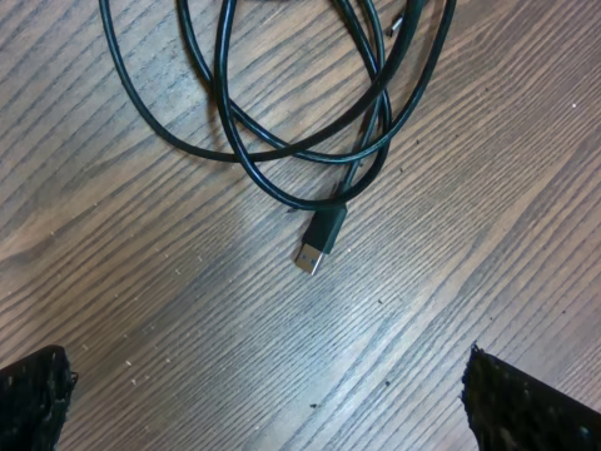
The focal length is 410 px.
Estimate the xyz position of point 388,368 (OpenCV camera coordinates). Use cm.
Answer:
(5.2, 8.4, 24.3)

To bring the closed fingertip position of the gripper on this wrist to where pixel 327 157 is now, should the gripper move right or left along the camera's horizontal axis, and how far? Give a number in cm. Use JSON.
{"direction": "right", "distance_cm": 2.0}

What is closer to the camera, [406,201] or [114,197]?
[114,197]

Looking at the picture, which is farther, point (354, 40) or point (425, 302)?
point (425, 302)

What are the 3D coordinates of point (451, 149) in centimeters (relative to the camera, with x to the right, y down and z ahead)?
(8.3, -4.2, 23.1)

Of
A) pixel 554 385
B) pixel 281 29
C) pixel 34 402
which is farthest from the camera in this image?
pixel 554 385

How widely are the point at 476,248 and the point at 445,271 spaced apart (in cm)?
2.3

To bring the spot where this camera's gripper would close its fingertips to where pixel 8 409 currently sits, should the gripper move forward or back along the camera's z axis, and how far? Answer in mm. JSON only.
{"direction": "back", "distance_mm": 25}

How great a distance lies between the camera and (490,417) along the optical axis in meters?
0.087

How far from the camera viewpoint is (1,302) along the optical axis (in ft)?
0.599

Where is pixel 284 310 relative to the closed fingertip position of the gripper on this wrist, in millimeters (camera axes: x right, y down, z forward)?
(-1, 12, 125)

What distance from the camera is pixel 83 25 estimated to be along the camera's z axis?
0.175 m

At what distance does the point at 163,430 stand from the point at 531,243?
0.239 meters

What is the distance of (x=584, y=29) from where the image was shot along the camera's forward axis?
241 mm

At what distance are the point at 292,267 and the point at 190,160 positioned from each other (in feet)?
0.250

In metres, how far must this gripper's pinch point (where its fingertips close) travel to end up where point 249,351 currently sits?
0.130

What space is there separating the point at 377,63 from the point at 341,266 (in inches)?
4.24

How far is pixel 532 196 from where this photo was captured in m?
0.250

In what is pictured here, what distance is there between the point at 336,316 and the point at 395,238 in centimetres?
5.4

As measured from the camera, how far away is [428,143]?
227mm

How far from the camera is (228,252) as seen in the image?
8.17 inches

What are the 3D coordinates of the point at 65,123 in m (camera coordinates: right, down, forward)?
(-0.108, -0.047, 0.179)

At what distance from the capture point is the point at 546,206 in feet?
0.832

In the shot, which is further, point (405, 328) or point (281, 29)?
point (405, 328)

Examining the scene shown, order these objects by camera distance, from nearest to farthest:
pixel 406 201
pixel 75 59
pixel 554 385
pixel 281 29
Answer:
pixel 75 59 → pixel 281 29 → pixel 406 201 → pixel 554 385

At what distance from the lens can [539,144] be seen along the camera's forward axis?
24.5 cm

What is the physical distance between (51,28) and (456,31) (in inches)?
7.87
